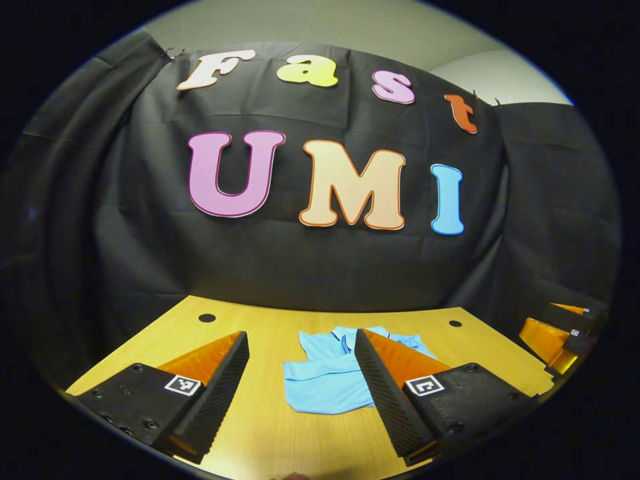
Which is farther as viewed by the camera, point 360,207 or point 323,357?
point 360,207

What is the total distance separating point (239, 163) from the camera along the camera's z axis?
0.59 metres

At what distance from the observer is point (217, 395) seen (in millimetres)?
63

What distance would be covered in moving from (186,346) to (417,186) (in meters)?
0.83

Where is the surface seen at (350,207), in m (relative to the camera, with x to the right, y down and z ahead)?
(0.092, -0.110, 0.629)

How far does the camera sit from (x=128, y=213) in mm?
529

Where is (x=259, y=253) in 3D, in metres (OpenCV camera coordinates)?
(-0.184, 0.047, 0.624)

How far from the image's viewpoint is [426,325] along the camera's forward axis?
0.57 m

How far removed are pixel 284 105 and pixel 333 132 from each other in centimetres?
20.7

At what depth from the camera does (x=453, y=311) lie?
652 mm

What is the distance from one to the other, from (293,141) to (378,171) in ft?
0.94

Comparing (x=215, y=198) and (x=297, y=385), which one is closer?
(x=297, y=385)

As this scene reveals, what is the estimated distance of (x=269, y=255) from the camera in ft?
2.06

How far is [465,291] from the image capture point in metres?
0.72

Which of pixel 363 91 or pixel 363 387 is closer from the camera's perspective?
pixel 363 387

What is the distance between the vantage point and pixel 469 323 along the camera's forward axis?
54.1 centimetres

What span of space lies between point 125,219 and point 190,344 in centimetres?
57.0
